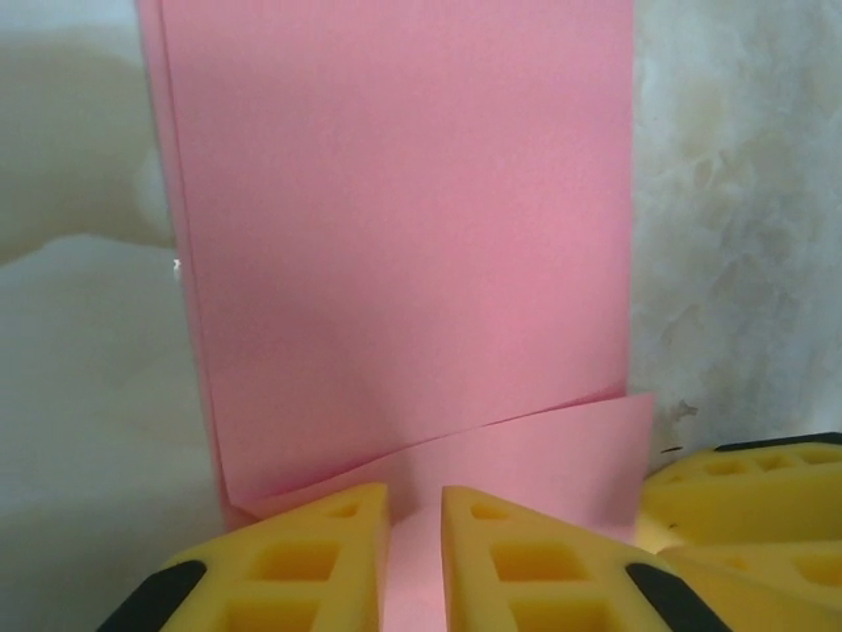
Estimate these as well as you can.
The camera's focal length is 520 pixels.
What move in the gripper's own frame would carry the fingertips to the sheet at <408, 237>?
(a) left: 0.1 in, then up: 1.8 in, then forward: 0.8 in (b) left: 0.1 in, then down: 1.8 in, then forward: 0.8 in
(a)
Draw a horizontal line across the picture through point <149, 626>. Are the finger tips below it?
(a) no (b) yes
(a)
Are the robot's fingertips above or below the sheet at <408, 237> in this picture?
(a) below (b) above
(a)
